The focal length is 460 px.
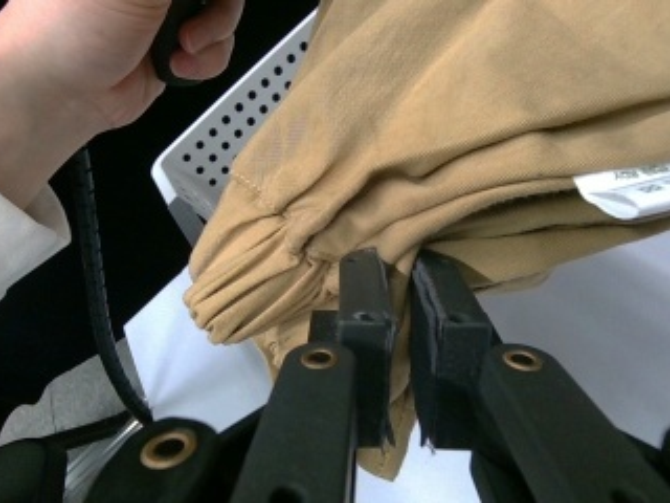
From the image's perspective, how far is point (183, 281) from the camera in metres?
0.40

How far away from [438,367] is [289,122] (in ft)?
0.26

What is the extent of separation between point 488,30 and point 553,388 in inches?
3.10

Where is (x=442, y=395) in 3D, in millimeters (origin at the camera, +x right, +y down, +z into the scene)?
(19, 25, 80)

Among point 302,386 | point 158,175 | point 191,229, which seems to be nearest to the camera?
point 302,386

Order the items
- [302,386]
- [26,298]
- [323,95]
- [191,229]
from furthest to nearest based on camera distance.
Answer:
[26,298] > [191,229] > [323,95] > [302,386]

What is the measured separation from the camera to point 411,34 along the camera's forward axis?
11.2 cm

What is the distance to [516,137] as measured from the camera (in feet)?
0.29

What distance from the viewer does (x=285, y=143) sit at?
0.13m

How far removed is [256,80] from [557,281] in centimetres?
27.5

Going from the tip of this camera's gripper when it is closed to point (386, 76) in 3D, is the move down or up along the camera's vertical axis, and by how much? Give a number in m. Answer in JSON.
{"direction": "up", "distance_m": 0.050}

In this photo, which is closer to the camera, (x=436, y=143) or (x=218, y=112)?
(x=436, y=143)

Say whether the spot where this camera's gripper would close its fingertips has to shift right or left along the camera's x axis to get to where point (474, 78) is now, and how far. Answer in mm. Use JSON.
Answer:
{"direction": "right", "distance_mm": 18}

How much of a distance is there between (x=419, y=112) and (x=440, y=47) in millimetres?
21

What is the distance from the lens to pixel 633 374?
209 mm

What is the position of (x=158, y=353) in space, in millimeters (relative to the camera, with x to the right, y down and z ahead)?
(-143, 83, 373)

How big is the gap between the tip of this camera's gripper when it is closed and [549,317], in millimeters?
169

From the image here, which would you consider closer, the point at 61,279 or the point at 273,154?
the point at 273,154

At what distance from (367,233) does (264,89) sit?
309 millimetres

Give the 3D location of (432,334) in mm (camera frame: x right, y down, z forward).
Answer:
(17, 15, 81)

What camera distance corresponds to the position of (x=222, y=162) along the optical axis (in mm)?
391

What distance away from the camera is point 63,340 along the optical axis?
47.40 inches

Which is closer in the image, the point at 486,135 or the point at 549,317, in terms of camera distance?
the point at 486,135

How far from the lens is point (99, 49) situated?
0.18m

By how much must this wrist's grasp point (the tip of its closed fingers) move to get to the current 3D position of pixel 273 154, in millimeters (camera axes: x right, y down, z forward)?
(-29, -34, 18)

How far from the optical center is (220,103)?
0.37 meters

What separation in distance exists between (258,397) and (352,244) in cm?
22.6
